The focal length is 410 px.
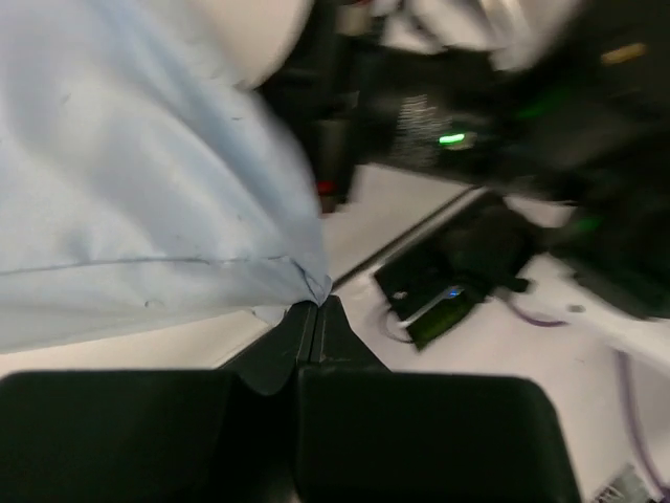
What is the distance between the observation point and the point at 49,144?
0.790ft

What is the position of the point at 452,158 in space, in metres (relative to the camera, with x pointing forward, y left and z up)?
(0.187, -0.054, 0.044)

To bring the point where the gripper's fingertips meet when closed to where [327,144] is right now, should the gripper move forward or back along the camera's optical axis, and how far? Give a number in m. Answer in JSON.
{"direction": "forward", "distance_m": 0.044}

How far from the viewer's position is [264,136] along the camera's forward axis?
212mm

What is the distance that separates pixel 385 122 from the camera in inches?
7.15

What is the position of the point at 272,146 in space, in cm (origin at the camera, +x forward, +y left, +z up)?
(21.3, 3.2, 5.6)

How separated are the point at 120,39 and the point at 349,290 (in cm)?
32.7

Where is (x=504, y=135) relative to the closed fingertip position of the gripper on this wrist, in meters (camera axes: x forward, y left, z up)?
(0.023, -0.077, 0.067)

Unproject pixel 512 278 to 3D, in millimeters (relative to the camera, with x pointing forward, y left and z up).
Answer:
(361, -156, -20)

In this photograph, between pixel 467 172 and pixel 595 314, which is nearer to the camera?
pixel 467 172

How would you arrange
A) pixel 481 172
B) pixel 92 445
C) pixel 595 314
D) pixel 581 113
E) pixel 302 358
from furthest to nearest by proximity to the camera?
pixel 595 314, pixel 481 172, pixel 581 113, pixel 302 358, pixel 92 445

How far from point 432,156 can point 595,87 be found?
74mm

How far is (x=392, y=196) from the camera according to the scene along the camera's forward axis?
481 millimetres

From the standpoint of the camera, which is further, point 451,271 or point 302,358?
point 451,271

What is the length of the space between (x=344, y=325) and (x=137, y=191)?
18.5cm

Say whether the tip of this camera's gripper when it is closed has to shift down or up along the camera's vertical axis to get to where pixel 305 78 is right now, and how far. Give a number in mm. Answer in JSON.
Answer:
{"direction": "up", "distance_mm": 97}

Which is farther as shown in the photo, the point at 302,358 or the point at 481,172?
the point at 481,172

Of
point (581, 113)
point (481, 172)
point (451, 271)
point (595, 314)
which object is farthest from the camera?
point (451, 271)

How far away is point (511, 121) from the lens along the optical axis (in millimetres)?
167

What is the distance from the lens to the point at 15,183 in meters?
0.24

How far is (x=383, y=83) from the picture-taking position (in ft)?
0.58

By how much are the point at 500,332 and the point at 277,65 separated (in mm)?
464

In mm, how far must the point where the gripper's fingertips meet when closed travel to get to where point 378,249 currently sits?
339

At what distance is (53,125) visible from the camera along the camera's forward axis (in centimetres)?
23.9

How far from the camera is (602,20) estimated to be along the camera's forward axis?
114mm

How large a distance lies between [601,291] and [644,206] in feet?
0.15
